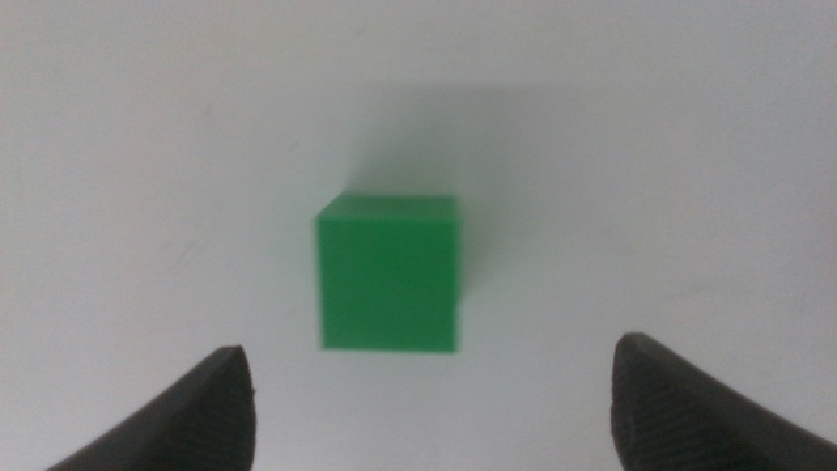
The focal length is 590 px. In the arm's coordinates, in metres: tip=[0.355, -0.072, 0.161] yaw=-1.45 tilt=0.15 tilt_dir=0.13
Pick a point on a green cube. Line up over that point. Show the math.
Green cube: at (390, 274)
Spot straight below the gripper: (431, 274)
Error right in the picture ≈ -0.013 m
Error up in the picture ≈ 0.000 m
Picture right, in the arm's axes = (cos(yaw), sin(yaw)) = (cos(-1.45), sin(-1.45)) = (0.121, -0.993)
Picture up, in the arm's axes = (-sin(yaw), cos(yaw)) = (0.993, 0.121)
Move = error right × picture right + error up × picture up = -0.013 × (0.121, -0.993) + 0.000 × (0.993, 0.121) = (-0.002, 0.013) m
Target = tip + move = (0.355, -0.072) + (-0.002, 0.013) = (0.353, -0.059) m
Length of the move = √((-0.002)² + 0.013²) = 0.013 m
Already lined up (within 0.02 m)? 0.013 < 0.02, so yes
